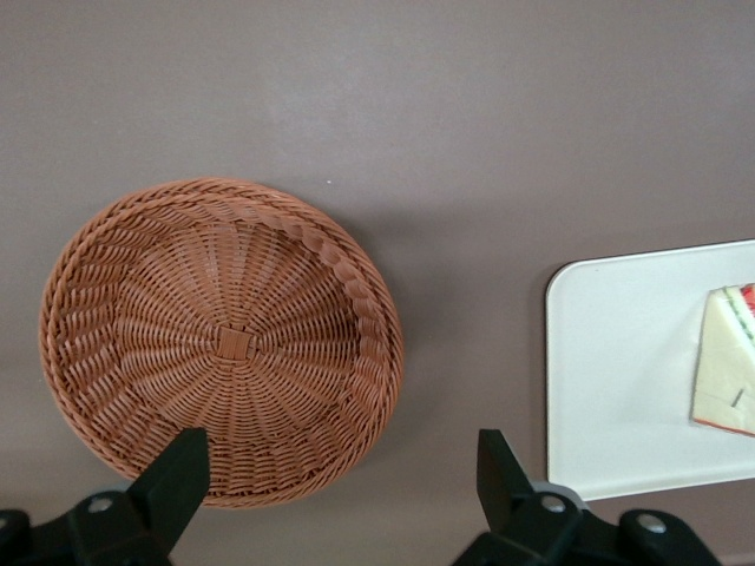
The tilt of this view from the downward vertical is 15°.
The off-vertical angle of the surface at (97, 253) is 31°.
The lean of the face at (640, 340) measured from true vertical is 90°.
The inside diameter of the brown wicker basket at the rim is 10.8 inches.
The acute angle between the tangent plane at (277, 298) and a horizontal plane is 0°.
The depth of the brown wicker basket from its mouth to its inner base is 1.8 inches.
